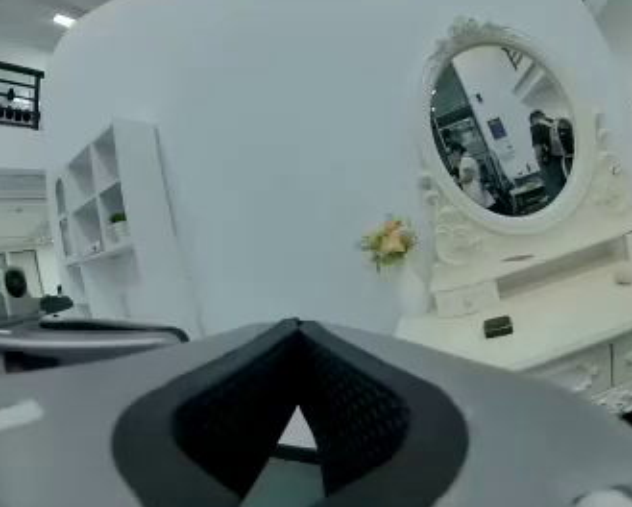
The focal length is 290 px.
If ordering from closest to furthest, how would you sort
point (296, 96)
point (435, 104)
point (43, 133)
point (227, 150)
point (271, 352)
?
point (271, 352), point (435, 104), point (296, 96), point (227, 150), point (43, 133)

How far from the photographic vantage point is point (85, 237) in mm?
1477

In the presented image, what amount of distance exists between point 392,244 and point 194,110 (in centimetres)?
111.9

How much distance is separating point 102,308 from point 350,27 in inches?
75.06

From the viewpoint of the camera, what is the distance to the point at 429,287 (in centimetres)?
89.5

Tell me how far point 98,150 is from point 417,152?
158.8cm

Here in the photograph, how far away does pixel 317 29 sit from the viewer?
91.2 cm

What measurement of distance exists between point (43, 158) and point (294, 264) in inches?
121.46

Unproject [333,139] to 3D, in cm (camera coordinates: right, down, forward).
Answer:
(6.7, -41.2, 99.5)

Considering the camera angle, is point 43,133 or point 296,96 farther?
point 43,133

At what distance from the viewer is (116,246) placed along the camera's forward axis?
125.4cm

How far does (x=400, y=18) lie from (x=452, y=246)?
812 millimetres

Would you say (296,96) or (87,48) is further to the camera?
(87,48)

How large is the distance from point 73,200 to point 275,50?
1517mm

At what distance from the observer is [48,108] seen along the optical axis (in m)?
1.992

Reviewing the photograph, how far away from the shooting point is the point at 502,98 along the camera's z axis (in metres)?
0.753

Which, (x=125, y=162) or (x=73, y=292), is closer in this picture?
(x=125, y=162)

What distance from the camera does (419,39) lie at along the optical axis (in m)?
0.786

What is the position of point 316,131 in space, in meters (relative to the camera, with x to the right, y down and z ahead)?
(0.003, -0.452, 1.013)

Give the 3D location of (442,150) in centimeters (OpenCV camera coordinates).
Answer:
(41.9, -31.9, 86.3)

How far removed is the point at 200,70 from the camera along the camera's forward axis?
1167 mm

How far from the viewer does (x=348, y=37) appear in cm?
87.6

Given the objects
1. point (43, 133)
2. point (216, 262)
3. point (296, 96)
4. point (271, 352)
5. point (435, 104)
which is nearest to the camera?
point (271, 352)
